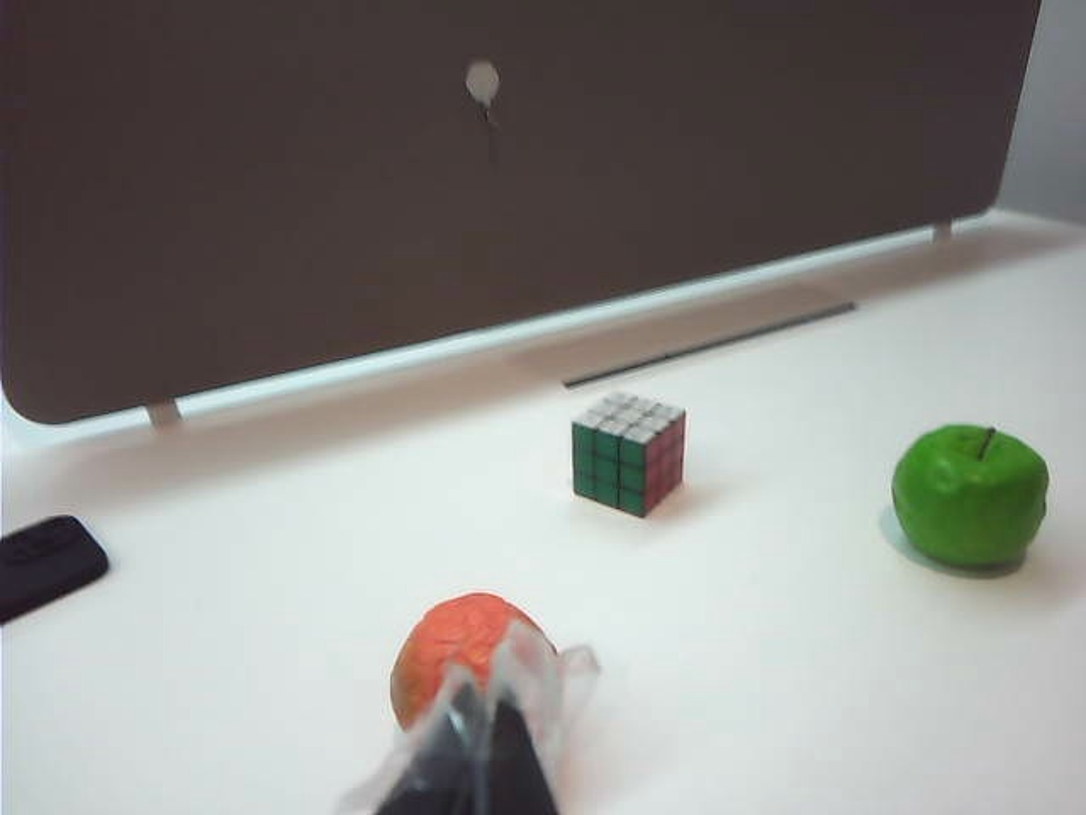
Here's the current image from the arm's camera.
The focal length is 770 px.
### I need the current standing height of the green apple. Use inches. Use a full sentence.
In this pose, the height of the green apple is 2.7 inches.

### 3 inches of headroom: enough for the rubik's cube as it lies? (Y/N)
Y

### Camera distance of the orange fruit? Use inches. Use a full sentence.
By my estimate, the orange fruit is 12.7 inches from the camera.

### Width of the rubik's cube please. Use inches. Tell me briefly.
Edge to edge, the rubik's cube spans 3.0 inches.

